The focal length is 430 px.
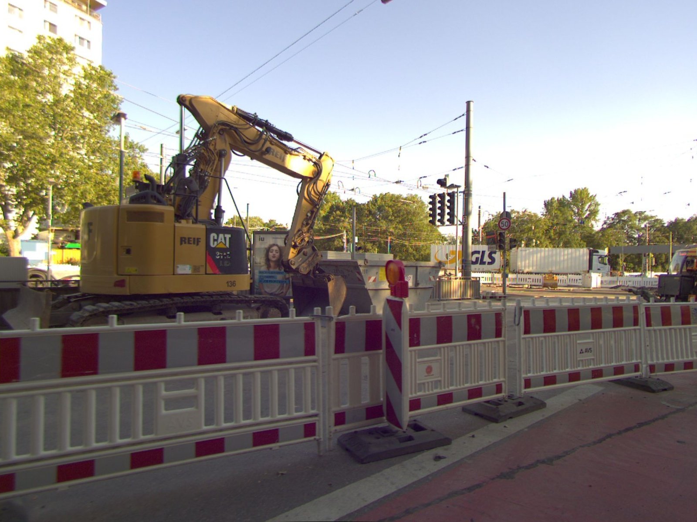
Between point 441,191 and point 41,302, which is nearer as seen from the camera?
point 41,302

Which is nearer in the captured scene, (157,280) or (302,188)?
(157,280)

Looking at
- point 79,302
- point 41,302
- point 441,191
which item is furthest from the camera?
point 441,191

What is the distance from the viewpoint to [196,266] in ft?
23.4

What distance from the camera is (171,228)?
22.4ft

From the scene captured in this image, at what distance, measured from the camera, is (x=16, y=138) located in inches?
1083

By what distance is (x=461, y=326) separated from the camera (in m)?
4.23

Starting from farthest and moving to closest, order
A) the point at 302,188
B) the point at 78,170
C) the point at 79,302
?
the point at 78,170
the point at 302,188
the point at 79,302

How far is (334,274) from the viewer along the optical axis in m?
9.89

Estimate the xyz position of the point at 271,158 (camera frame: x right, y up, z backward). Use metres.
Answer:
(-1.69, 2.14, -9.32)

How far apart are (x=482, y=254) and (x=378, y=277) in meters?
39.2

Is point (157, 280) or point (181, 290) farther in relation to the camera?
point (181, 290)

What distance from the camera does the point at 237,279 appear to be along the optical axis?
7683mm

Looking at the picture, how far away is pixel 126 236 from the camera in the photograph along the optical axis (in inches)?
257

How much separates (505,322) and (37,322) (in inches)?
371

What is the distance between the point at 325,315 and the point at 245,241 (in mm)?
2778

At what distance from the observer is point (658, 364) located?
5.78m

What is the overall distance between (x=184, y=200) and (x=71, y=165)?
30.6 metres

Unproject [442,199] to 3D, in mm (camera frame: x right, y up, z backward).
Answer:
(4204, 2642, -19335)

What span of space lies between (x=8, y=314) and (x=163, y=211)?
8.94 feet

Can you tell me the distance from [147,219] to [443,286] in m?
12.6

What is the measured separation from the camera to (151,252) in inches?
261

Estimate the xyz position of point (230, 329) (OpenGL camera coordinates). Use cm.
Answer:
(-215, -120, -775)
